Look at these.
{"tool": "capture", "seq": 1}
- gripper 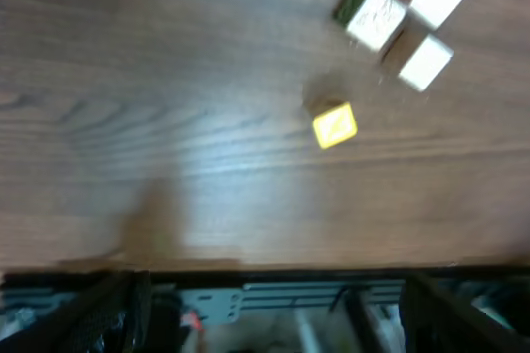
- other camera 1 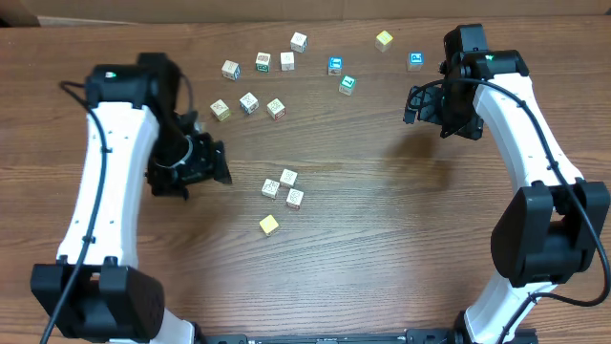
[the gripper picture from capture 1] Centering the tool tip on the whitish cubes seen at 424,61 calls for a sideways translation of 11.8 centimetres right.
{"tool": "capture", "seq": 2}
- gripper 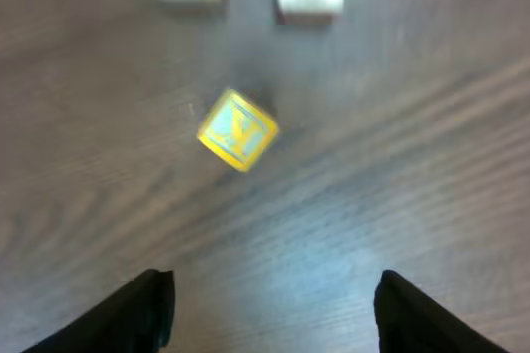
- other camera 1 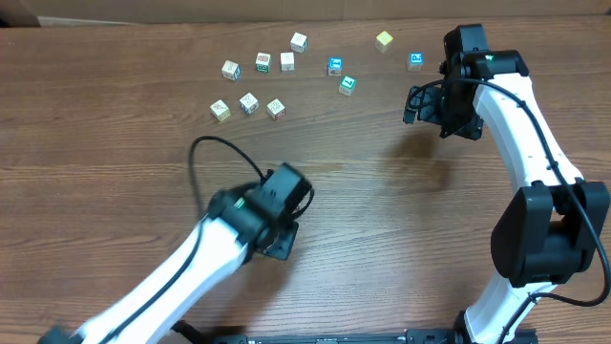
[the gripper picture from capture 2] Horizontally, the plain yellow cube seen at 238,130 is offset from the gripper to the left.
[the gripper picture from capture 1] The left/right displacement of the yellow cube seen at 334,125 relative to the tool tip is 5.6 centimetres right.
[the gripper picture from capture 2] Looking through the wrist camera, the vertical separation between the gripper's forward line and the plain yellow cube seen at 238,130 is 2.2 centimetres up.
